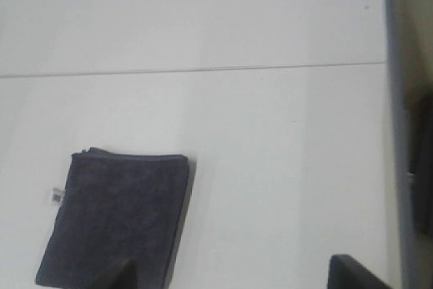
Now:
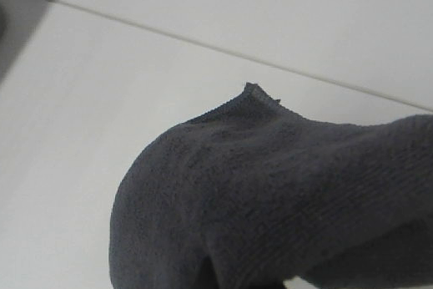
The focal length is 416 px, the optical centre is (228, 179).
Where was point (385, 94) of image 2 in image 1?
[252, 63]
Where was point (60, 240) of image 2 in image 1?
[23, 237]
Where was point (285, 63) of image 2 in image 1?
[177, 62]
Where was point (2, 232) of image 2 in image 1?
out of view
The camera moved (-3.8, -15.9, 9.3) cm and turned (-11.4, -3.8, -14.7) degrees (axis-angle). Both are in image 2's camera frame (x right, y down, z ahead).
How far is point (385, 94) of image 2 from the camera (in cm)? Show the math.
Same point in image 1: (252, 63)
Lens distortion: small
Without the rotation = (252, 63) rotated by (11.4, 3.8, 14.7) degrees = (325, -18)
Shift in y = -18 − 94 = -112 px
Pixels from centre = -18 − 179 = -197 px
Depth = (focal length × move down − pixels from centre × move ahead) ÷ shift = (416 × (-15.9) − (-197) × 9.3) ÷ (-112) = (-6614.4 − (-1832.1)) ÷ (-112) = -4782.3 ÷ (-112) = 42.7 cm
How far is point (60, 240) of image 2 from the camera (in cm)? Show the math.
Same point in image 1: (23, 237)
Lens distortion: small
Without the rotation = (23, 237) rotated by (11.4, 3.8, 14.7) degrees = (58, 105)
Shift in y = 105 − 240 = -135 px
Pixels from centre = 105 − 179 = -74 px
Depth = (focal length × move down − pixels from centre × move ahead) ÷ shift = (416 × (-15.9) − (-74) × 9.3) ÷ (-135) = (-6614.4 − (-688.2)) ÷ (-135) = -5926.2 ÷ (-135) = 43.9 cm
